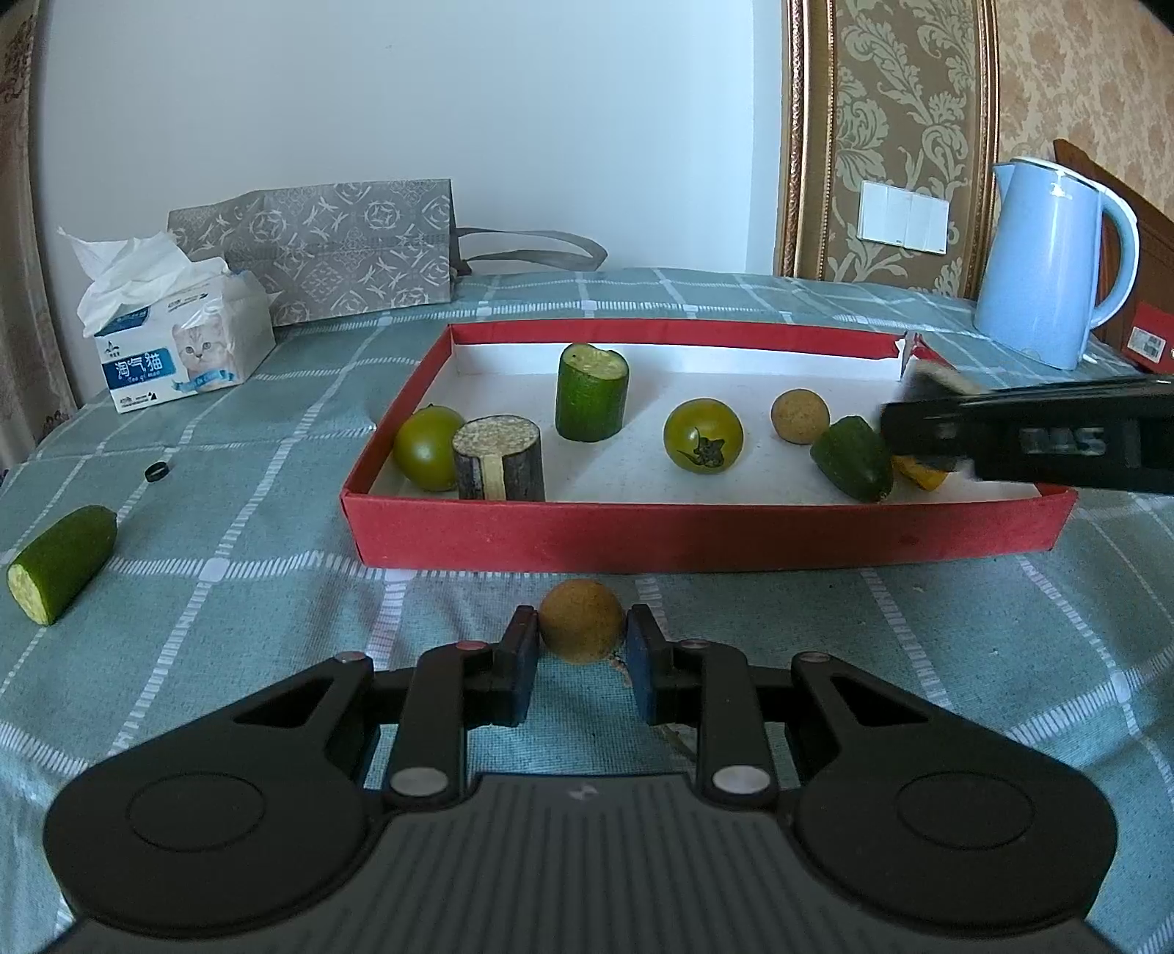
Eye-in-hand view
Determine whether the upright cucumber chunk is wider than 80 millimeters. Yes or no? no
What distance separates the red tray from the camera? about 179 millimeters
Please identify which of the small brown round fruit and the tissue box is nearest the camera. the small brown round fruit
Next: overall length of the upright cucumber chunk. about 47 millimeters
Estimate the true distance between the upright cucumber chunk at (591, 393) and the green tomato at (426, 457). about 82 millimeters
